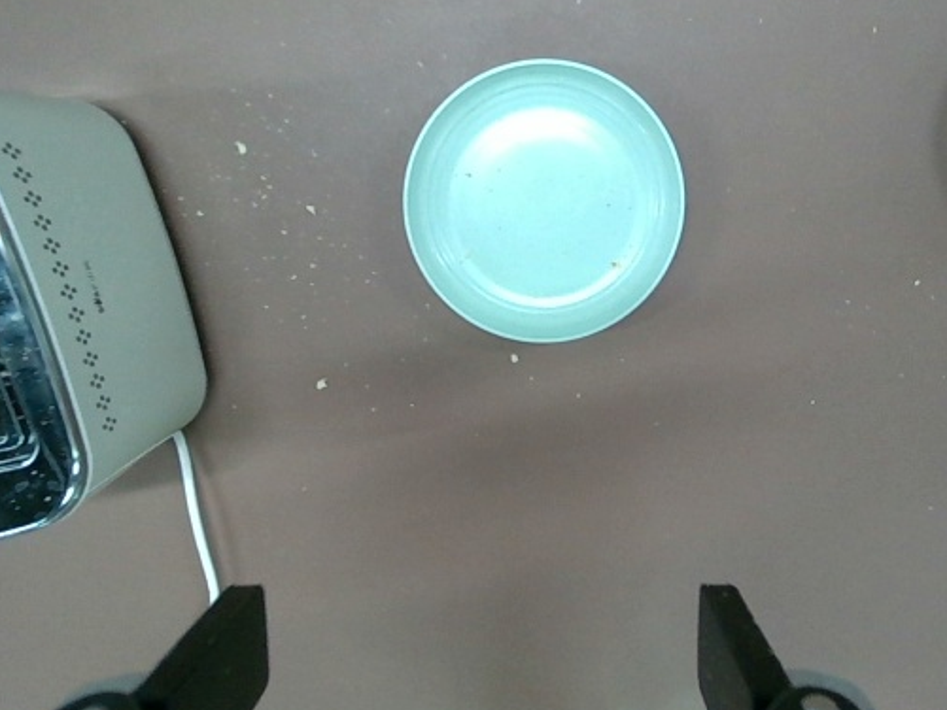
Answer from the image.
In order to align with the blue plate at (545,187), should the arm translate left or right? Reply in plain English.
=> To grasp the blue plate at (545,187), the jaws have to slide right.
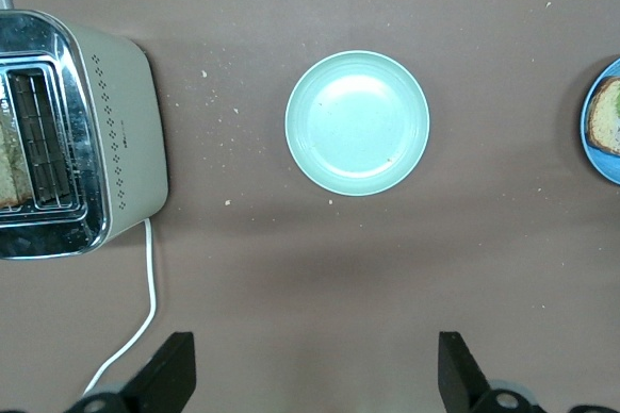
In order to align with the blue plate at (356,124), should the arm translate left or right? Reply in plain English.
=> To grasp the blue plate at (356,124), the jaws have to slide right.
